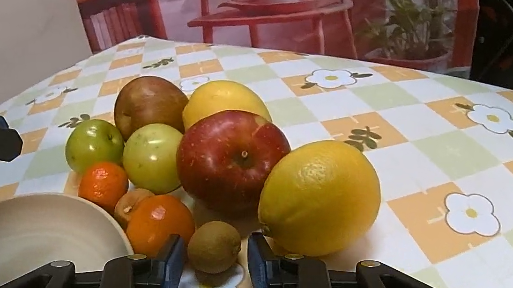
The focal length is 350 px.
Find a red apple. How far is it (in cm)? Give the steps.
Pixel: (227, 154)
Opposite edges: (201, 201), (254, 113)
Span in the image = √((254 − 201)² + (201 − 113)²) = 103 px
Real span ≈ 5.8 cm
Depth = focal length × real span / span in the image = 350 × 5.8 / 103 = 19.7 cm
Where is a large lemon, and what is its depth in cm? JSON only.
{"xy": [321, 194], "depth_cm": 14.9}
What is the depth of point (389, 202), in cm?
19.7
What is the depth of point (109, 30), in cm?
85.0
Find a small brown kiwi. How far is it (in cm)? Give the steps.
Pixel: (214, 245)
Opposite edges: (206, 272), (221, 221)
Span in the image = √((221 − 206)² + (272 − 221)²) = 53 px
Real span ≈ 2.7 cm
Depth = focal length × real span / span in the image = 350 × 2.7 / 53 = 17.8 cm
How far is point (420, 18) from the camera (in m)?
0.884
